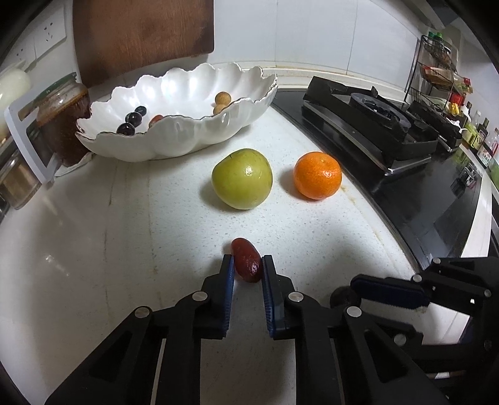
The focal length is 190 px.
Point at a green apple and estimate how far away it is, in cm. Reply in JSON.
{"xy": [242, 178], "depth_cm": 13.2}
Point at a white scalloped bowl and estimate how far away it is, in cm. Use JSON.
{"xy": [193, 134], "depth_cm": 15.2}
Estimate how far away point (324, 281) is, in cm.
12.5
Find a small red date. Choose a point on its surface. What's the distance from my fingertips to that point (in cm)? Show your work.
Where the fingertips would meet: at (246, 261), depth ≈ 13.1 cm
Small red date: at (246, 264), depth ≈ 11.6 cm
Forward = object depth − fingertip depth = 11.6 − 13.1 = -1.5 cm
Right of the fingertips ≈ 0.0 cm
Down from the fingertips ≈ -0.2 cm
Distance = √(forward² + right² + down²) = √((-1.5)² + 0.0² + (-0.2)²) = 1.5 cm
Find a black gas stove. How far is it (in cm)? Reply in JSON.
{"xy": [374, 125], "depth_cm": 18.1}
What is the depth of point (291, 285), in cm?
9.2
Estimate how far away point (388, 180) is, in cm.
18.6
